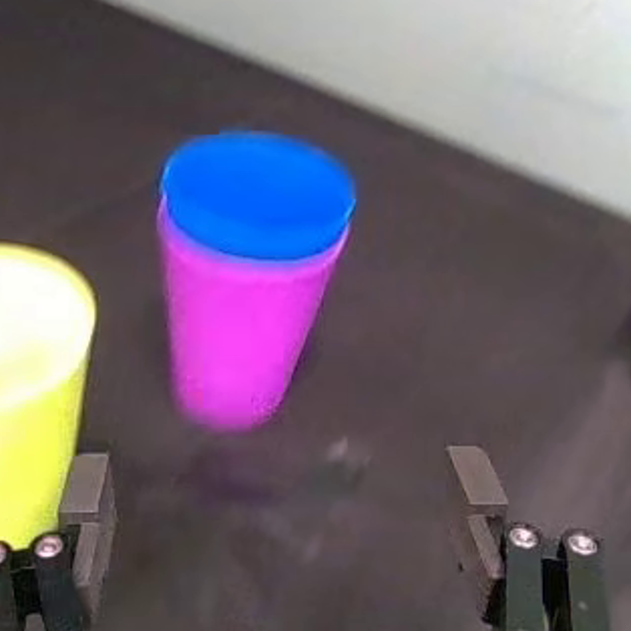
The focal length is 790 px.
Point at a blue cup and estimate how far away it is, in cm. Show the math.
Location: (266, 195)
Edges: (161, 183), (354, 207)
Apparent span = √((354 − 161)² + (207 − 183)²) = 194 px
True span ≈ 6.2 cm
Depth = focal length × true span / apparent span = 790 × 6.2 / 194 = 25.2 cm
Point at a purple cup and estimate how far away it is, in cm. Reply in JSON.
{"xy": [240, 314], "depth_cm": 25.6}
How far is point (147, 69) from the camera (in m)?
0.55
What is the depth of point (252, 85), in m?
0.55
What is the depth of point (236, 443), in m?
0.30
